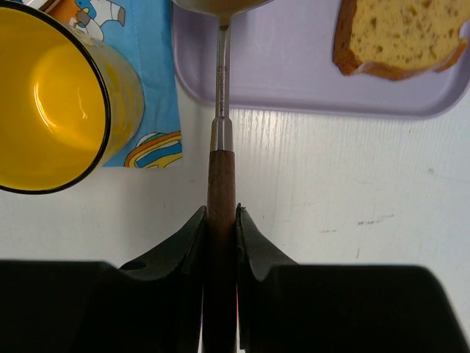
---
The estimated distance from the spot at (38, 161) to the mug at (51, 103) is 5.8 centimetres.
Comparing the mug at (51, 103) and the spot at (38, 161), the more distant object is the mug at (51, 103).
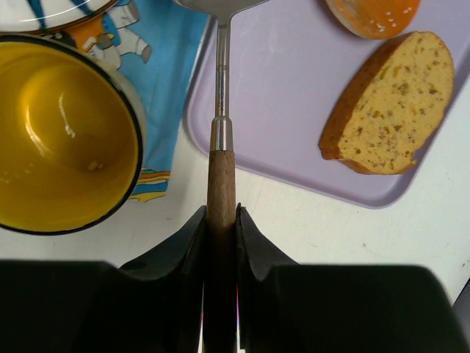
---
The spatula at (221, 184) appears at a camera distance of 11.8 centimetres.
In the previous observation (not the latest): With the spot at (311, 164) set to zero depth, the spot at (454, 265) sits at 3.8 centimetres.
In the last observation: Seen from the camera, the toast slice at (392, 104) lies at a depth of 22.3 centimetres.
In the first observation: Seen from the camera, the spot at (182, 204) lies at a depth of 24.3 centimetres.
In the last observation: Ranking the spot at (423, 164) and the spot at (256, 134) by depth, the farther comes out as the spot at (423, 164).
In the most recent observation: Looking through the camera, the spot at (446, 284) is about 35.4 centimetres away.
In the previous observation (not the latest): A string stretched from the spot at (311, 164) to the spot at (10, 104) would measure 21.9 centimetres.
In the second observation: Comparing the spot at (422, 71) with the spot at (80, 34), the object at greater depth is the spot at (422, 71).
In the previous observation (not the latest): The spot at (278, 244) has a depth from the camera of 26.0 centimetres.
